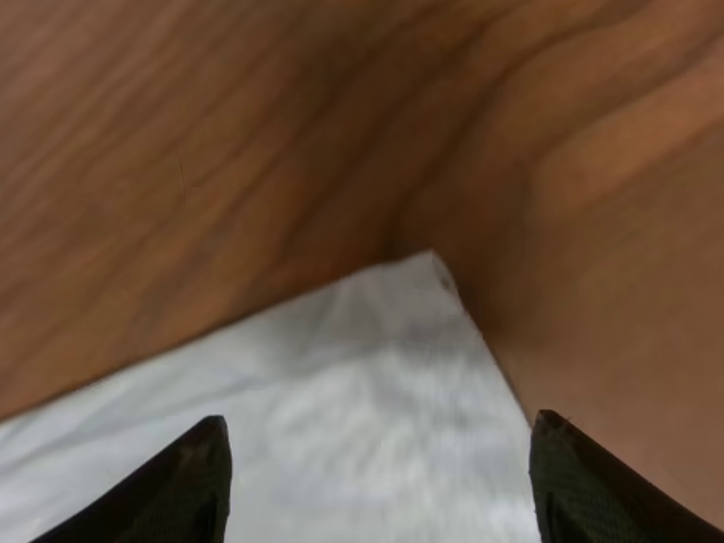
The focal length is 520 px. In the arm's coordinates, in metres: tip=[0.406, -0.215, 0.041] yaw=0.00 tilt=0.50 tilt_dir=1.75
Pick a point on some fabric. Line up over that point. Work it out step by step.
Fabric: pixel (351, 381)
Where the gripper would land: (394, 403)
Gap right in the image ≈ -0.012 m
Gap up in the image ≈ 0.006 m
Image right, in the arm's axes = (cos(yaw), sin(yaw)) = (cos(0.00), sin(0.00)) = (1.000, 0.000)
Image up, in the arm's axes = (-sin(yaw), cos(yaw)) = (0.000, 1.000)
Move = gap right × image right + gap up × image up = -0.012 × (1.000, 0.000) + 0.006 × (0.000, 1.000) = (-0.012, 0.006) m
New position = tip + move = (0.406, -0.215) + (-0.012, 0.006) = (0.394, -0.209) m
Length of the move = √((-0.012)² + 0.006²) = 0.013 m
Already lined up (within 0.02 m)? 0.013 < 0.02, so yes
